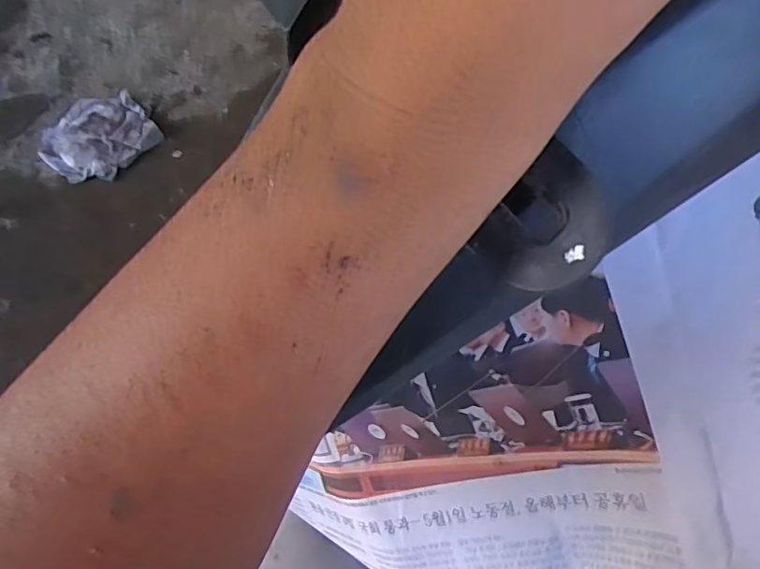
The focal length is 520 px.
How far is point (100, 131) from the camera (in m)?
0.931
